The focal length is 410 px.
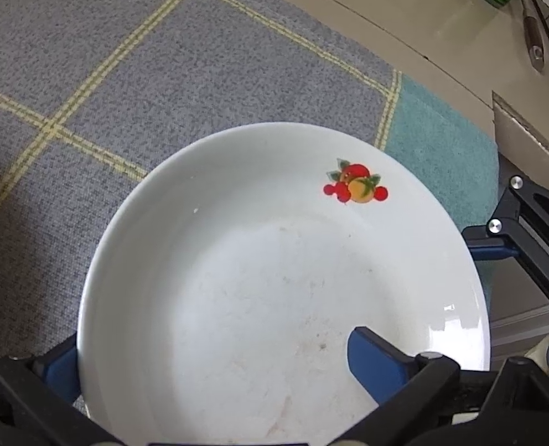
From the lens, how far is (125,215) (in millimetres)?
132

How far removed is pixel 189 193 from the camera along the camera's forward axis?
154 mm

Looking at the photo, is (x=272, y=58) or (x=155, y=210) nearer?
(x=155, y=210)

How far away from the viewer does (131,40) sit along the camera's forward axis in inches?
8.33

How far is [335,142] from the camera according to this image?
17.9 cm

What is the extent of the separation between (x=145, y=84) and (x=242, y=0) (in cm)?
10.6

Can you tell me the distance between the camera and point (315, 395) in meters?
0.162

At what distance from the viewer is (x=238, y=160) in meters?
0.164

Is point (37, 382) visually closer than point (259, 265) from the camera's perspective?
Yes

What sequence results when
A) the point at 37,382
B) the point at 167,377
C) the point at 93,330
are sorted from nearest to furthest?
the point at 37,382
the point at 93,330
the point at 167,377

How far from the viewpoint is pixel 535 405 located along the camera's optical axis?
0.250ft

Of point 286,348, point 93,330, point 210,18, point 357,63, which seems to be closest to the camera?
point 93,330

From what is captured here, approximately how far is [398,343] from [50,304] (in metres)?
0.157

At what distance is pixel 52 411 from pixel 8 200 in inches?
4.93

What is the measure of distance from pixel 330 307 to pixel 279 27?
0.187m

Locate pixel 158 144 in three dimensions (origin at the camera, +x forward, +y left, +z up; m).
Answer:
(0.192, 0.056, 0.039)

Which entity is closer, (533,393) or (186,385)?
(533,393)

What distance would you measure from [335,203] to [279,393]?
88mm

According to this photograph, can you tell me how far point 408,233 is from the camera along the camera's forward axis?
0.630 ft

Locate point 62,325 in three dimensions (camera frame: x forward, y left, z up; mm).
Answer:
(145, 84, -41)

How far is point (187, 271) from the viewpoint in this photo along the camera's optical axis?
157 millimetres

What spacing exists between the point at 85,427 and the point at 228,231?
0.368 feet

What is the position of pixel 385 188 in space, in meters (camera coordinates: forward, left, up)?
(0.189, -0.052, 0.016)
